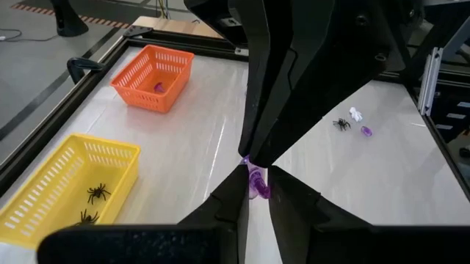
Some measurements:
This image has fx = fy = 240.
Please check if the orange basket at pixel column 149, row 83's width goes beyond 79 millimetres. Yes or no? Yes
Identify the one closer to the camera: the spider at pixel column 98, row 191 or the orange basket at pixel column 149, row 83. Reply in plain English. That would be the spider.
Please give distance of the spider at pixel column 98, row 191 from the yellow basket at pixel column 92, row 160. [mm] Reply in plain English. About 56 millimetres, straight-line.
